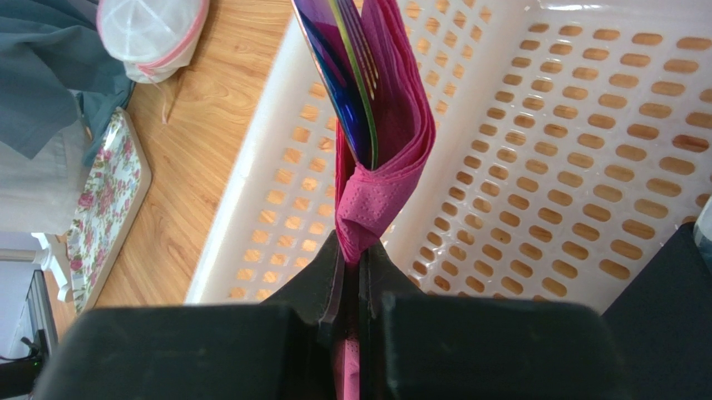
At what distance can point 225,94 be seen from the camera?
0.40m

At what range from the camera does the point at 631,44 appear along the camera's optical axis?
0.16 m

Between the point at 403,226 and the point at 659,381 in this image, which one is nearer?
the point at 659,381

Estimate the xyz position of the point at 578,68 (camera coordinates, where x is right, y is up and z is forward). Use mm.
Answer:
(110, 63, 172)

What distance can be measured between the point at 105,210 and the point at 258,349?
2.302 ft

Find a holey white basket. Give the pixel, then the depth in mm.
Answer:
(585, 125), 167 mm

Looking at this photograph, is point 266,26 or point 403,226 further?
point 266,26

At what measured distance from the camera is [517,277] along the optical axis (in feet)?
0.58

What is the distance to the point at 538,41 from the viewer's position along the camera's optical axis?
186 millimetres

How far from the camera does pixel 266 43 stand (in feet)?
1.18

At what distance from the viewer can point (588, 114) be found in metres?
0.17

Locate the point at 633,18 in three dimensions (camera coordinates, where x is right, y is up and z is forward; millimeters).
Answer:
(126, 81, 159)

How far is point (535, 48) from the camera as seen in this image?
18.7 cm

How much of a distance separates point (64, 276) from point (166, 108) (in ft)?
1.33

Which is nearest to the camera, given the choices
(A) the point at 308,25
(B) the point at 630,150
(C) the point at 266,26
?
(A) the point at 308,25

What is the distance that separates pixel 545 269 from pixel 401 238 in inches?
3.01

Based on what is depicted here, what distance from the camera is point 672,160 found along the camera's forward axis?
145mm

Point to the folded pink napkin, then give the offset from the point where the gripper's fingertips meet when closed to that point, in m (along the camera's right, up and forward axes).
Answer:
(393, 125), offset (0.012, 0.038, -0.049)

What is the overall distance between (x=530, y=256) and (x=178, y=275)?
1.218 ft
